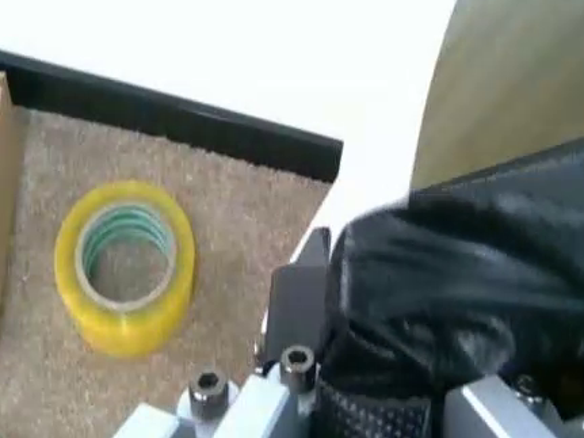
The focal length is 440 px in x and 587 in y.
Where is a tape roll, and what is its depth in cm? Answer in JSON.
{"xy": [125, 209], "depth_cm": 42.5}
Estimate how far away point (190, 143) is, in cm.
50.6
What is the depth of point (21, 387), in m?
0.378
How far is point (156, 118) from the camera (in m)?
0.489
